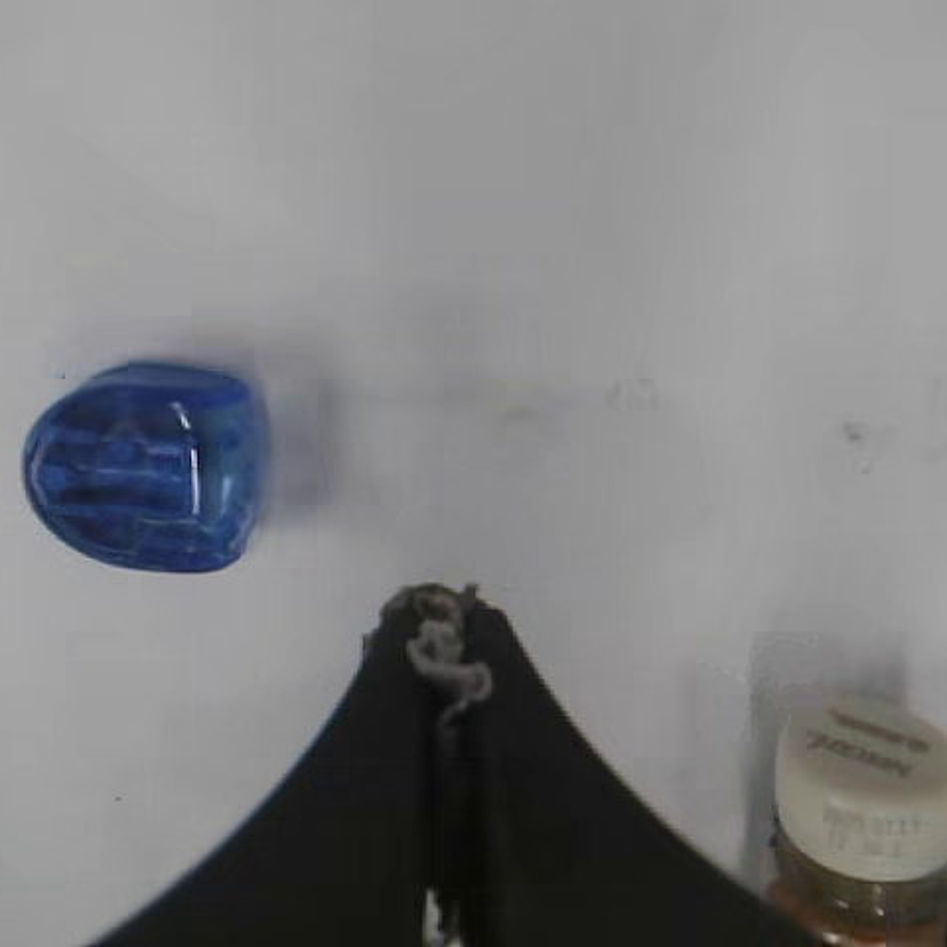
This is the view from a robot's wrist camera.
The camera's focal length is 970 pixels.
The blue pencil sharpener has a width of 4.3 centimetres.
